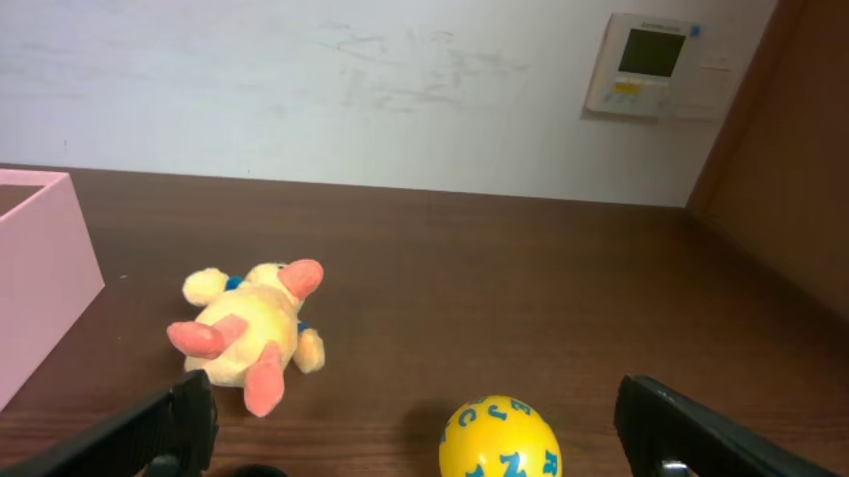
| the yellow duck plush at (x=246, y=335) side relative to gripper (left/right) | Left. |
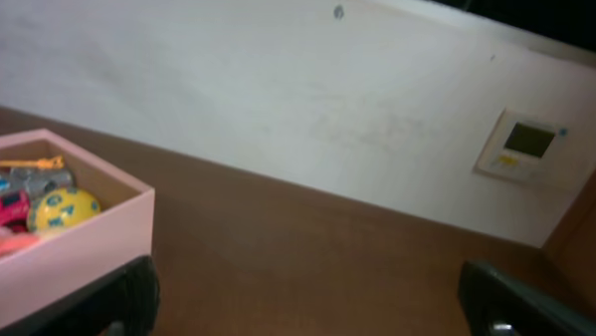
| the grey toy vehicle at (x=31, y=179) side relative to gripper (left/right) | Left. |
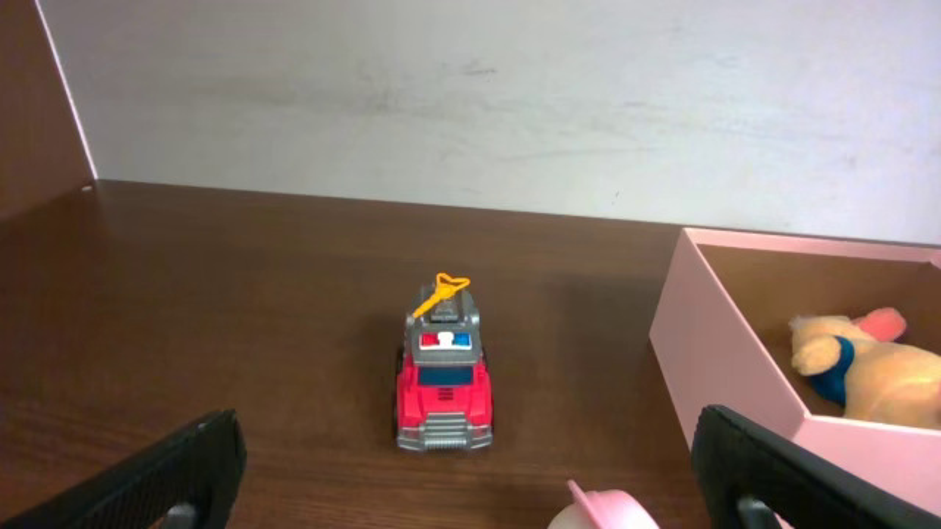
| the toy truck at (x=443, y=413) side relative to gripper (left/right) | Left. |
